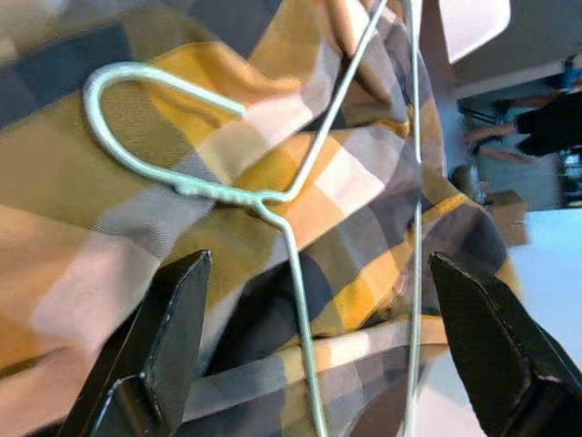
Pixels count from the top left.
- I'm trying to tell which is farther from the camera, point column 446, row 321 or point column 157, row 340. Reply in plain English.
- From the camera's viewpoint, the farther of point column 446, row 321 and point column 157, row 340 is point column 446, row 321.
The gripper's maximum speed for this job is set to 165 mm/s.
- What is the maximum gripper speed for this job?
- The maximum gripper speed is 165 mm/s.
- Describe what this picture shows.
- Two black gripper fingers are close to a pale green hanger lying on plaid fabric in yellow, navy, grey and pale pink.
- In this photo, does point column 71, row 327 lie less than 50 mm from the point the shot was taken from? (Y/N)
- N
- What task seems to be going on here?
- Handling a hanger with clothing
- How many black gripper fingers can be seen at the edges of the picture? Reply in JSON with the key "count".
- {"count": 2}
- More than 200 mm between the camera and the hook near column 135, row 70? (Y/N)
- N
